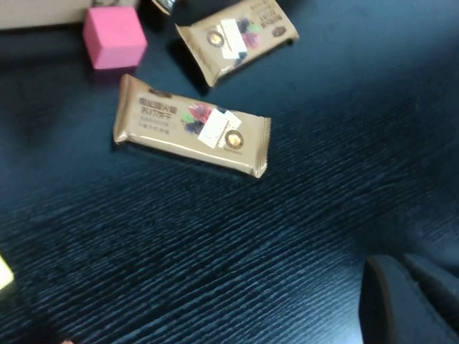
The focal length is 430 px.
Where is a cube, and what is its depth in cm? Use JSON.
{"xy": [113, 36], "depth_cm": 36.3}
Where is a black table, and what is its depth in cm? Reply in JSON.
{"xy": [216, 251], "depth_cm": 36.3}
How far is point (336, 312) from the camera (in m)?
0.386
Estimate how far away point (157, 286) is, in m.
0.335
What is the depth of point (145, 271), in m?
0.335
